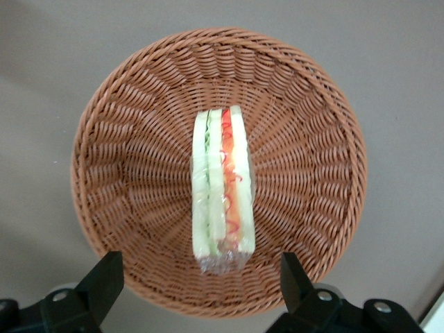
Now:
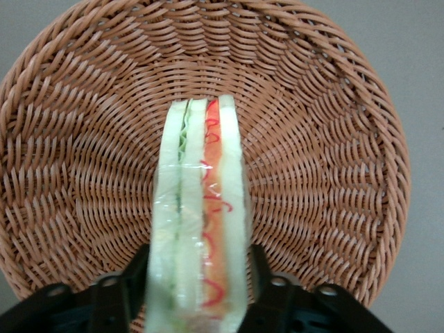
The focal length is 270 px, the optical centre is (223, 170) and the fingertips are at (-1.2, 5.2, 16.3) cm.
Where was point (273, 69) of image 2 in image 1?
[267, 85]
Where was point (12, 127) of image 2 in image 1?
[91, 138]
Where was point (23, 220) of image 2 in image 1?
[98, 202]
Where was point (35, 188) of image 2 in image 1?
[104, 180]
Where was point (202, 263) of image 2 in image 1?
[225, 210]
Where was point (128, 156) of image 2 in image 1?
[166, 153]
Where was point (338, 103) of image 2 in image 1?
[313, 105]
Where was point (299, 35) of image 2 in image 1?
[282, 62]
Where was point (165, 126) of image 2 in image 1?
[194, 130]
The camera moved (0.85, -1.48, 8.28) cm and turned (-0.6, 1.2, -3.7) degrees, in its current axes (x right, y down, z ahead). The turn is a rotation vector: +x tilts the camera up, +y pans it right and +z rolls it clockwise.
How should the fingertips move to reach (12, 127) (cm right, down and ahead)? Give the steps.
In image 1: (91, 138)
Lens distortion: small
Without the rotation = (91, 138) rotated by (0.6, -1.2, 3.7) degrees = (86, 126)
Shift in x = 86 - 12 = 74 px
Pixels from centre = 86 - 223 = -137 px
Depth = (focal length · move right - pixels from centre · move ahead) / shift = (270 · 0.85 - (-137) · 8.28) / 74 = (229.5 - (-1134.36)) / 74 = 1363.86 / 74 = 18.4 cm
Right of the camera ≈ -14.6 cm
Down from the camera ≈ -2.9 cm
Offset = (right, down, depth) - fingertips = (-14.6, -2.9, 18.4) - (-1.2, 5.2, 16.3) = (-13.4, -8.1, 2.1) cm
If I closed now, would that point be between the fingertips? no
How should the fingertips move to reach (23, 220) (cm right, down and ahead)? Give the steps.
In image 1: (98, 202)
Lens distortion: small
Without the rotation = (98, 202) rotated by (0.6, -1.2, 3.7) degrees = (89, 191)
Shift in x = 89 - 23 = 66 px
Pixels from centre = 89 - 223 = -134 px
Depth = (focal length · move right - pixels from centre · move ahead) / shift = (270 · 0.85 - (-134) · 8.28) / 66 = (229.5 - (-1109.52)) / 66 = 1339.02 / 66 = 20.3 cm
Right of the camera ≈ -15.2 cm
Down from the camera ≈ 3.8 cm
Offset = (right, down, depth) - fingertips = (-15.2, 3.8, 20.3) - (-1.2, 5.2, 16.3) = (-14.0, -1.4, 4.0) cm
If I closed now, would that point be between the fingertips? no
